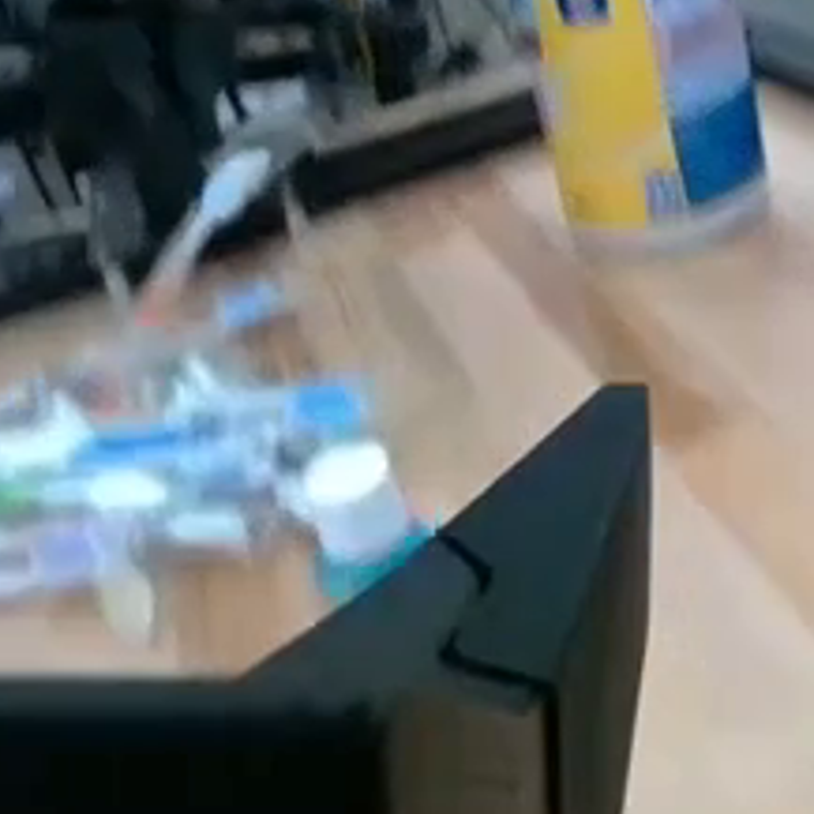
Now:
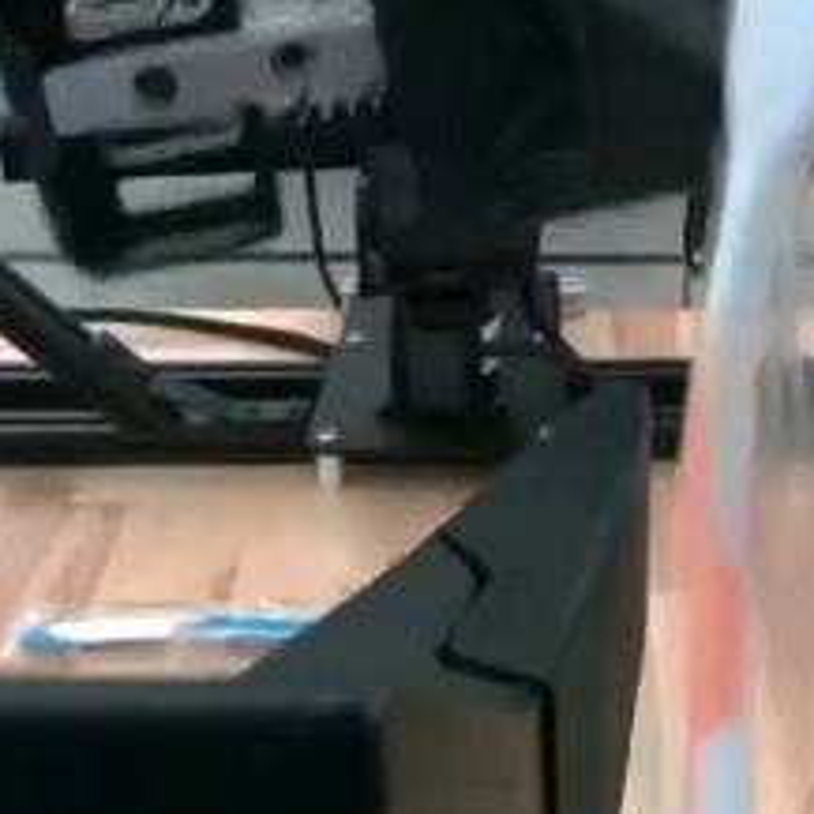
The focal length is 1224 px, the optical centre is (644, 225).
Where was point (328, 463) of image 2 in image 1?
[114, 278]
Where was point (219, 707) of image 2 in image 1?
on the gripper
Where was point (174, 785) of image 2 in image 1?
on the gripper
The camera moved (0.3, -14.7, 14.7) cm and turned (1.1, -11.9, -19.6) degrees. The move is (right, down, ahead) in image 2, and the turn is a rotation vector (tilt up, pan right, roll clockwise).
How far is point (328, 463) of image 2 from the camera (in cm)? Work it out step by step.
In image 1: (114, 278)
Lens distortion: small
With the camera's turn undone = (114, 278) rotated by (-1.1, 11.9, 19.6) degrees = (398, 169)
Shift in y = 169 - 463 = -294 px
Pixels from centre = 169 - 225 = -56 px
Depth = (focal length * move down - pixels from centre * move ahead) / shift = (1224 * (-14.7) - (-56) * 14.7) / (-294) = (-17992.8 - (-823.2)) / (-294) = -17169.6 / (-294) = 58.4 cm
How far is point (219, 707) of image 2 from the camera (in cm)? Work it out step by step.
In image 1: it moves with the camera, so can't triangulate
Depth by eye ≈ 3.5 cm
